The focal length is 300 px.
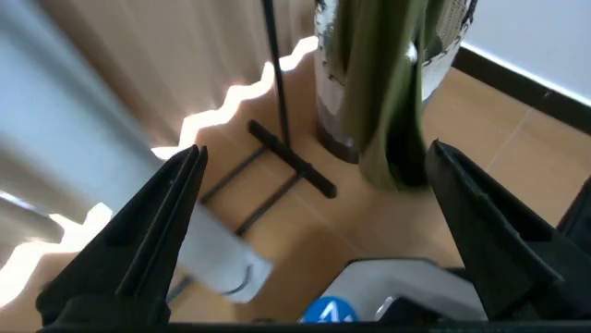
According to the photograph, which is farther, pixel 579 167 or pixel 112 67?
pixel 579 167

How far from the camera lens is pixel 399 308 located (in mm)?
545

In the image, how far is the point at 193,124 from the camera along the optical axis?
0.986m

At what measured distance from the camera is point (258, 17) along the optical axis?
2.929 feet

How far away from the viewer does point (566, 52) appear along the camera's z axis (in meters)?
0.949

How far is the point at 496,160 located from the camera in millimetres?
970

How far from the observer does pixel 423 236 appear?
86.0cm

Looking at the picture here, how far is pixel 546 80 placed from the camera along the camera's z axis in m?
1.030

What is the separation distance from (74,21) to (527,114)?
135.2 centimetres

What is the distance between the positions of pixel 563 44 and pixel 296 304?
3.739ft

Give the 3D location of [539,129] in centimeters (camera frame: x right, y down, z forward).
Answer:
(85.3, -12.8, 102.0)

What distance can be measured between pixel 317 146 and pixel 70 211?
747 mm

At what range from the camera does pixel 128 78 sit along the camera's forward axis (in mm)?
734

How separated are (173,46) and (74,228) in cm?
59.7

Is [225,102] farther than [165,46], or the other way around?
[225,102]

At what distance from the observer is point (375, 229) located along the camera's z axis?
0.870 m

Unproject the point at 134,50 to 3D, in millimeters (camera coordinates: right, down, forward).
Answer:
(-371, -273, 705)

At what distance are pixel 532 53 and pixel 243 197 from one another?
108.5 centimetres

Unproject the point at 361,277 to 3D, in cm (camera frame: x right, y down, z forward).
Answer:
(13.1, 21.0, 56.4)

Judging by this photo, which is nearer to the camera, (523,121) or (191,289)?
(191,289)

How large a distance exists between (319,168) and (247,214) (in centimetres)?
26.6
